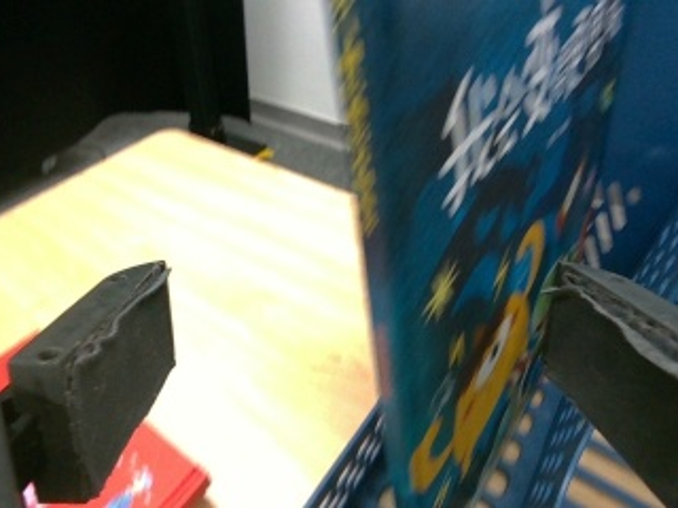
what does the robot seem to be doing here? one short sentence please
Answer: it seems to be putting a book into a basket or taking it out.
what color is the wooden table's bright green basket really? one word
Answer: blue
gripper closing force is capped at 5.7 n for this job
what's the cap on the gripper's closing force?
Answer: 5.7 n
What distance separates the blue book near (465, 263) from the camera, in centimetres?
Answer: 14.1 cm
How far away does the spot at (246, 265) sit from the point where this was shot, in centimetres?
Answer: 41.7 cm
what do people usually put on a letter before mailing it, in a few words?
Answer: a postage stamp
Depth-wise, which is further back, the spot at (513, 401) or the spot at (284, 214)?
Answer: the spot at (284, 214)
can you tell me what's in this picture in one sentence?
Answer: a dark gripper is around a blue illustrated book standing in a blue plastic basket on a light wood table, with something red lying off to the side.
